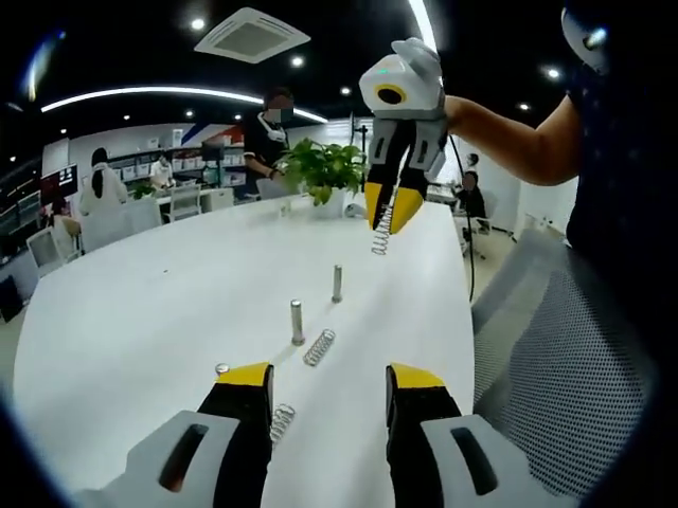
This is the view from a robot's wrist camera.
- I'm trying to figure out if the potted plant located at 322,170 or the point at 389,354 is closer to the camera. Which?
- Closer: the point at 389,354
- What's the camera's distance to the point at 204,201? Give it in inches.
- It's about 105.3 in away.
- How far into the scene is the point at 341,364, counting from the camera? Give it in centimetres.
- It's 22.5 cm away.
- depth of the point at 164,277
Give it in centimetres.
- It's 37.9 cm away.
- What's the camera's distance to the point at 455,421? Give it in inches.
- Close to 2.2 in.
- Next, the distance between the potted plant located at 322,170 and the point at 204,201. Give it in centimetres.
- Just about 263.7 cm.
